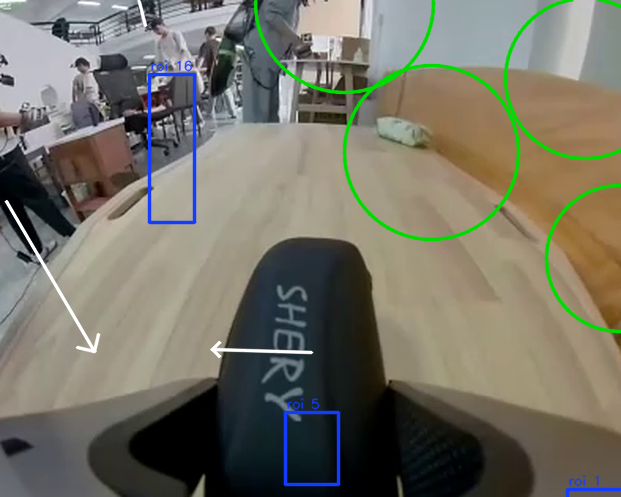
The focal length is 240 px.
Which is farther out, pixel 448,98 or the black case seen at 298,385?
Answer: Pixel 448,98
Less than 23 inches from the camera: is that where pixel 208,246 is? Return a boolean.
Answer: True
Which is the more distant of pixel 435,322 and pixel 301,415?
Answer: Pixel 435,322
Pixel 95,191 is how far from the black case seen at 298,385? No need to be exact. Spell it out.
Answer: Ninety-five inches
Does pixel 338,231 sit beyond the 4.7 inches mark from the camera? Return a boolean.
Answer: True
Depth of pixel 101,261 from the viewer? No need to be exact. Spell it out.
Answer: Nine inches
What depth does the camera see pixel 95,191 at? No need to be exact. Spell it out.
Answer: Sixty-two inches
